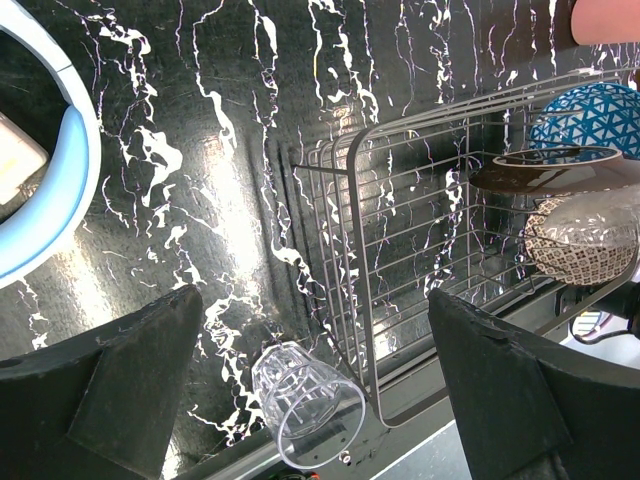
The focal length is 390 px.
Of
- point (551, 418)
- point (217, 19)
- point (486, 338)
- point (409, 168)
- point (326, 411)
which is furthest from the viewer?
point (409, 168)

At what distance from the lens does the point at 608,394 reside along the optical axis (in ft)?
0.190

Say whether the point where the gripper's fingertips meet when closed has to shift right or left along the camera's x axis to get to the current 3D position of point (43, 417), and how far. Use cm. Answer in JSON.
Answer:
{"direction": "left", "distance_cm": 4.4}

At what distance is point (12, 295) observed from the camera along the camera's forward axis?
0.269 metres

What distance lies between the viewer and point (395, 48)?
0.370 m

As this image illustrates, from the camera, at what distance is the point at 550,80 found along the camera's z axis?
48.0cm

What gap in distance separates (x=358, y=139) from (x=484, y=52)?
0.922 ft

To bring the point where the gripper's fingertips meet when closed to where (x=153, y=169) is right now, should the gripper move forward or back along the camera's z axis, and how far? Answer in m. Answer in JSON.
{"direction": "forward", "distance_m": 0.144}

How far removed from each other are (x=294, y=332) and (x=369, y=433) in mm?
192

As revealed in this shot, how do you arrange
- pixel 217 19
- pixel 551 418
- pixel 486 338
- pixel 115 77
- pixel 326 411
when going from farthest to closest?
pixel 326 411
pixel 217 19
pixel 115 77
pixel 486 338
pixel 551 418

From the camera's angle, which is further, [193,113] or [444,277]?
[444,277]

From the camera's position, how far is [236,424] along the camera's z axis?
38.8cm

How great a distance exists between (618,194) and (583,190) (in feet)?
0.519

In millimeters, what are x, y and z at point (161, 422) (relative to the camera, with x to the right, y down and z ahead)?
(-46, 51, 111)

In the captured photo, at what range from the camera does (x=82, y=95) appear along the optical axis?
8.61 inches

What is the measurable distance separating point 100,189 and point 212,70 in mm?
122

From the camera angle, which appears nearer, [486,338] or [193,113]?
[486,338]

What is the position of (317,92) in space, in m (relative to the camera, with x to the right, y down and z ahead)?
(-0.004, -0.133, 0.343)

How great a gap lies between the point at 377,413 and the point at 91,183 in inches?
10.60

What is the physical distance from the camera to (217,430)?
37.9cm

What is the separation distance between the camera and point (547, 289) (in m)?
0.614

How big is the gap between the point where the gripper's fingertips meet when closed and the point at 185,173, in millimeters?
203

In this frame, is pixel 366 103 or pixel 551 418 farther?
pixel 366 103

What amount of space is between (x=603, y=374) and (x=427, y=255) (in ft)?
1.317

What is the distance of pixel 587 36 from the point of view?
19.01 inches

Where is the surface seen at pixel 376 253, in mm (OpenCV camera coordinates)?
(59, 11, 422)

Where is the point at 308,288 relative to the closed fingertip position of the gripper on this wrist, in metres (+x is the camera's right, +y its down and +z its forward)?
(-0.011, 0.025, 0.240)
